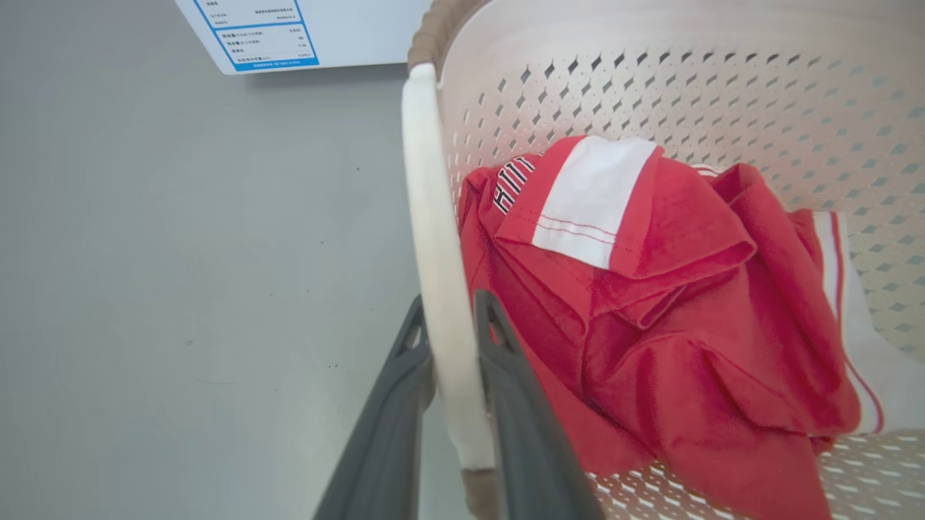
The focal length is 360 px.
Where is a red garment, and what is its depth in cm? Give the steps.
Pixel: (650, 266)
Edge pixels: (614, 472), (698, 175)
Size in pixels = √((698 − 614)² + (472 − 175)²) = 309 px
True size ≈ 14.5 cm
Distance = focal length × true size ÷ size in pixels = 360 × 14.5 ÷ 309 = 16.9 cm
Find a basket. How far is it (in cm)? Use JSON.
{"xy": [772, 84], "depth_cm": 18.3}
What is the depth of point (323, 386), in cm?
22.7
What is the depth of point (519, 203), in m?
0.19
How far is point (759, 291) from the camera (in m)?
0.17
